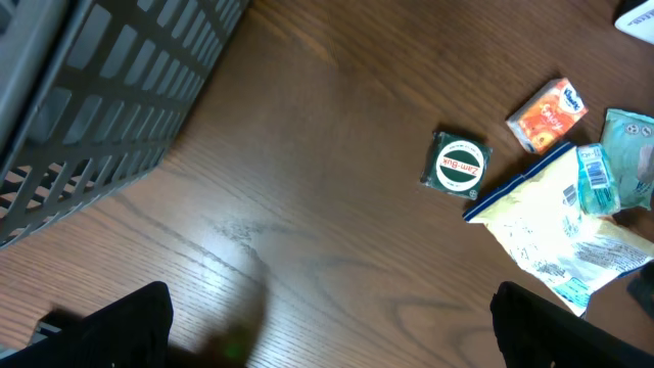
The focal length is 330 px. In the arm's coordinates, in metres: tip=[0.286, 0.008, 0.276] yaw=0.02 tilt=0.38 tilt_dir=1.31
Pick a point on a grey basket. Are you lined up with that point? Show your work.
Grey basket: pixel (137, 49)
Where the gripper would land: (300, 191)
Error right in the image ≈ -0.089 m
Error up in the image ≈ 0.095 m
Image right, in the arm's axes = (cos(yaw), sin(yaw)) = (cos(0.02), sin(0.02)) = (1.000, 0.020)
Image up, in the arm's axes = (-sin(yaw), cos(yaw)) = (-0.020, 1.000)
Move = error right · image right + error up · image up = -0.089 · (1.000, 0.020) + 0.095 · (-0.020, 1.000) = (-0.091, 0.093) m
New position = tip + move = (0.286, 0.008) + (-0.091, 0.093) = (0.195, 0.101) m
Length of the move = √((-0.091)² + 0.093²) = 0.130 m
Lined up (within 0.02 m)? 0.130 ≥ 0.02, so no
